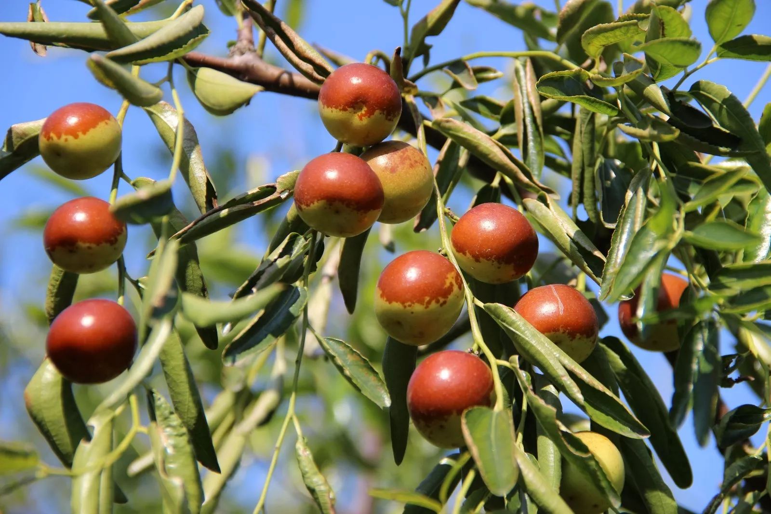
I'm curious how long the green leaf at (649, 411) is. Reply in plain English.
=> Probably 57 millimetres.
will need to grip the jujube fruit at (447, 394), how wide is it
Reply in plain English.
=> 27 millimetres or so.
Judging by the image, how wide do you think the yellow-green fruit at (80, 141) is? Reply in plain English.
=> 25 millimetres, roughly.
